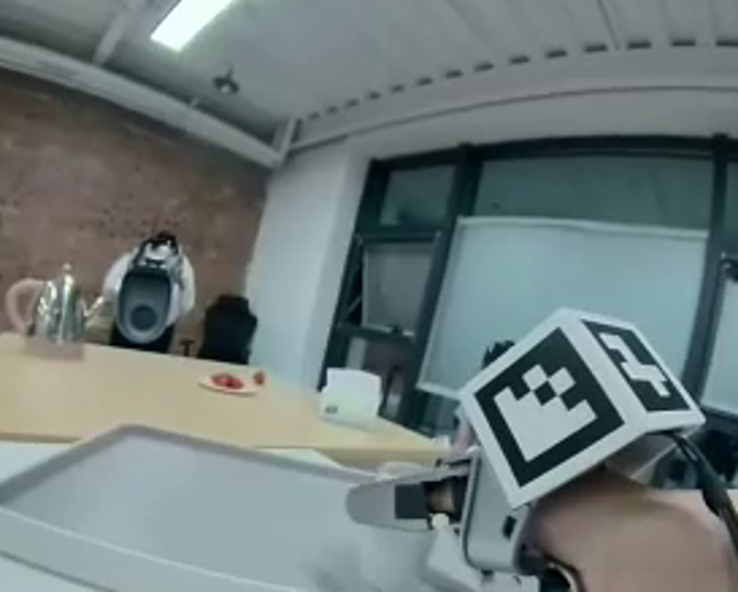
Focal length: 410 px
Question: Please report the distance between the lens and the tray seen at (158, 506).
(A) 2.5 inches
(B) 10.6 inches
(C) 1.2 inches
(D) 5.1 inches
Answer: B

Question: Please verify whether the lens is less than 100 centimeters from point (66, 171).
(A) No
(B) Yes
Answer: A

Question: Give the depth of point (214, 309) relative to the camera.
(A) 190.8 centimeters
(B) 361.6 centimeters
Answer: B

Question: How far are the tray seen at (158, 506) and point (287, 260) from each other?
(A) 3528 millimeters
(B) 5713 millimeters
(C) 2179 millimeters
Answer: A

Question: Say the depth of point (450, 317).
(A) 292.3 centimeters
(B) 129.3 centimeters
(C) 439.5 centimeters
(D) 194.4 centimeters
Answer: A

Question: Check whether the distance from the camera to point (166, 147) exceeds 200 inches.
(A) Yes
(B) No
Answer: B

